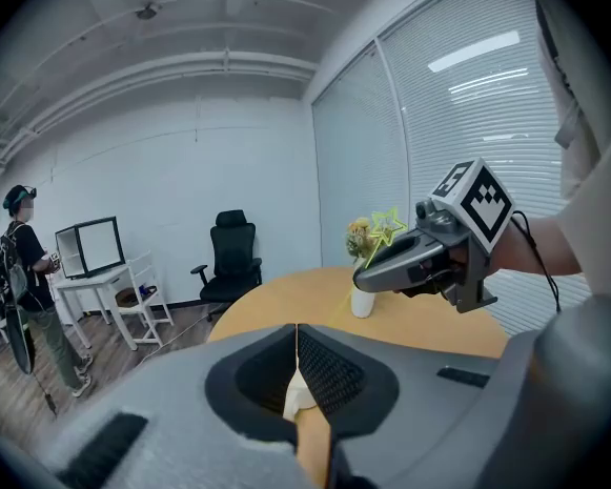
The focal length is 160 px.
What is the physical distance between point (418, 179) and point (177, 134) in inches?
95.10

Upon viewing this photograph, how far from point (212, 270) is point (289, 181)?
148.7cm

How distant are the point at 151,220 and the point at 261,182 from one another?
1.419 metres

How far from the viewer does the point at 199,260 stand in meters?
1.706

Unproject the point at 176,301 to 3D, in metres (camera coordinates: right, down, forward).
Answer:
(-1.721, 0.764, 1.669)

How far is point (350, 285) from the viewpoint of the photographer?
73.9 centimetres

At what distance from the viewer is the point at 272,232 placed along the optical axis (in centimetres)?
194.6

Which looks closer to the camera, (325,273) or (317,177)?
(325,273)

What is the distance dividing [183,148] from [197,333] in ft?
6.879

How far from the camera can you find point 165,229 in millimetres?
1484

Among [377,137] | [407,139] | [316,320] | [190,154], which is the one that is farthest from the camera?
[190,154]

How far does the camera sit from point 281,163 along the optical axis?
1822mm

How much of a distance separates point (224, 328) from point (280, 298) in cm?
26.3

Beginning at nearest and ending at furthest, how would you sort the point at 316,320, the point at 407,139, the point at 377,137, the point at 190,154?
the point at 316,320
the point at 407,139
the point at 377,137
the point at 190,154

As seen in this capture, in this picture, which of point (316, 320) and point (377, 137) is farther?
point (377, 137)

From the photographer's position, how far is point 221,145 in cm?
155.2

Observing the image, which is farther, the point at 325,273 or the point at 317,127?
the point at 317,127

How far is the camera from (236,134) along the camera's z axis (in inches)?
62.33

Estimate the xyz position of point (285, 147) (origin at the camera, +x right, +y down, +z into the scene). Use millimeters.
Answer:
(-238, -1219, 1805)

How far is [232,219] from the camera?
5.521ft

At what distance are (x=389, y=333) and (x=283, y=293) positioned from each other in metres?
0.451

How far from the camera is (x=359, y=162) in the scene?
3.970 ft

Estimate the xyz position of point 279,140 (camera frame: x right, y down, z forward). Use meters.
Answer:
(-0.313, -1.308, 1.764)
